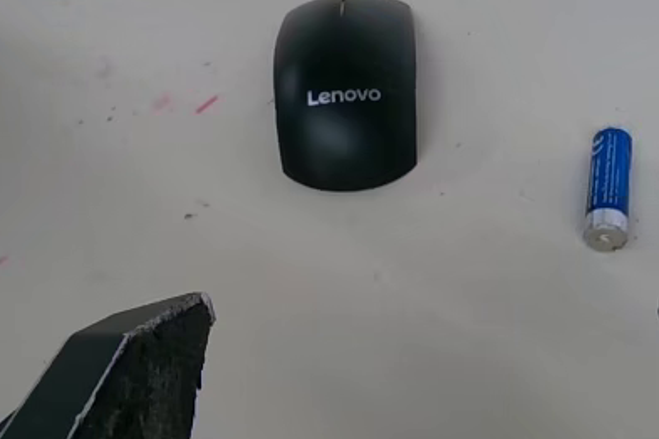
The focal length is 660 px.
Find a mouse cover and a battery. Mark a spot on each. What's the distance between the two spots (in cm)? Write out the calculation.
Mouse cover: pixel (347, 113), depth ≈ 23.2 cm
Battery: pixel (609, 186), depth ≈ 22.0 cm
Gap in the image plane ≈ 9.2 cm
Depth gap = 23.2 - 22.0 = 1.2 cm
Straight-line distance = √(gap in the image plane² + depth gap²) = √(9.2² + 1.2²) = 9.3 cm
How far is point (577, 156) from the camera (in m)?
0.24
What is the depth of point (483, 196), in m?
0.23
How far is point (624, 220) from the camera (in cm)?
21.3
